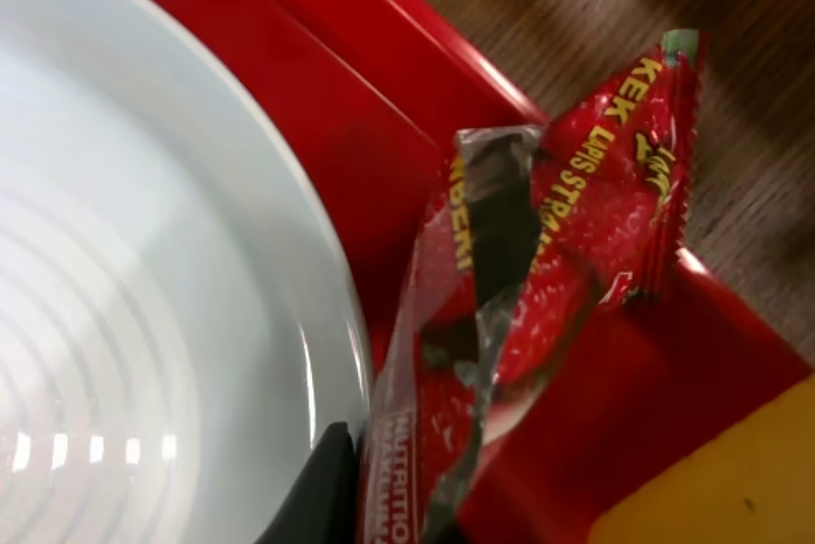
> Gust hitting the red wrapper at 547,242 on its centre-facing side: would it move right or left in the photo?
Right.
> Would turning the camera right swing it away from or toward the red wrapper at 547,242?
Toward.
